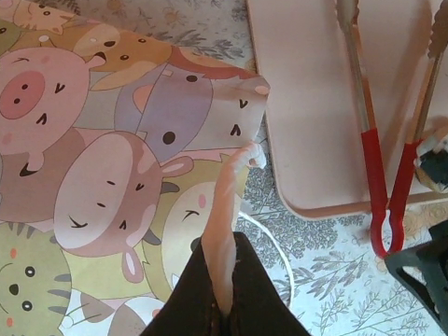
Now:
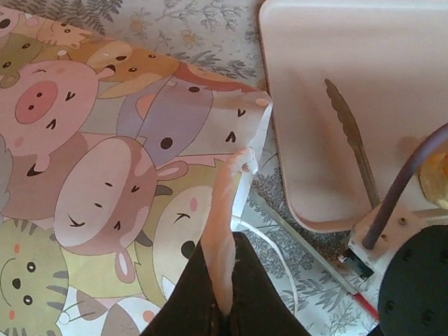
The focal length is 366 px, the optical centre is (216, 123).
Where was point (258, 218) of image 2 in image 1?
[247, 207]
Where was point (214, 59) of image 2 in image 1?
[198, 38]
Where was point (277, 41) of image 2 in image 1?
[266, 18]
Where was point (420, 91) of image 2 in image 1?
[415, 70]
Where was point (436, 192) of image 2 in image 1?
hidden
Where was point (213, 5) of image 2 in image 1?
out of view
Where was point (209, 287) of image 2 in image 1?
on the gripper
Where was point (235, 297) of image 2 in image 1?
on the gripper
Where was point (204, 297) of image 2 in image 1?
on the gripper
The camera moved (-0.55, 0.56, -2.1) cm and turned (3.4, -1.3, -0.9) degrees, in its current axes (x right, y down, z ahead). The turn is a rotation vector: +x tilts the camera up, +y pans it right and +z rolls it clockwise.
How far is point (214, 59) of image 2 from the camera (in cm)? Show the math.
In image 1: (198, 38)
Lens distortion: small
Without the rotation = (198, 38) rotated by (-3.4, 1.3, 0.9) degrees = (208, 60)
Disparity in x = 208 - 214 = -6 px, too small to triangulate
Estimated depth ~ 39.9 cm
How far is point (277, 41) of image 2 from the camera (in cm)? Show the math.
In image 1: (266, 18)
Lens distortion: small
Without the rotation = (266, 18) rotated by (-3.4, 1.3, 0.9) degrees = (275, 42)
Disparity in x = 275 - 277 = -2 px, too small to triangulate
Estimated depth ~ 41.8 cm
